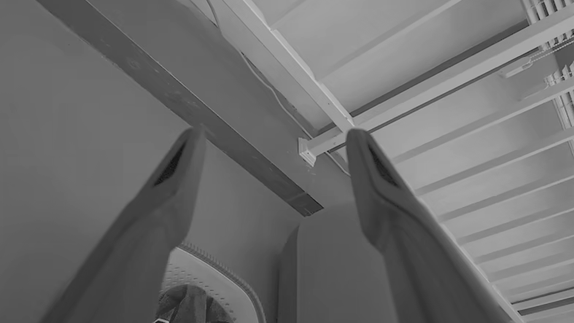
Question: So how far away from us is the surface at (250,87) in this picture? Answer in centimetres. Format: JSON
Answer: {"answer_cm": 100.0}

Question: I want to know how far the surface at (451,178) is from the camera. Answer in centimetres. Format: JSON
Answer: {"answer_cm": 119.7}

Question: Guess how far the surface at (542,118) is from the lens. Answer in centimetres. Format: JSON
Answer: {"answer_cm": 106.2}

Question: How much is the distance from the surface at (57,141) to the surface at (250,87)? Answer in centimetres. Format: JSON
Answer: {"answer_cm": 56.1}

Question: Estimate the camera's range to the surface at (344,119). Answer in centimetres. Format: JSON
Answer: {"answer_cm": 98.5}

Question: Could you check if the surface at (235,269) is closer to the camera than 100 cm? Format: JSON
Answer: {"answer": true}

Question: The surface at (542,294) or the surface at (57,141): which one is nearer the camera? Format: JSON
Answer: {"answer": "surface at (57,141)"}

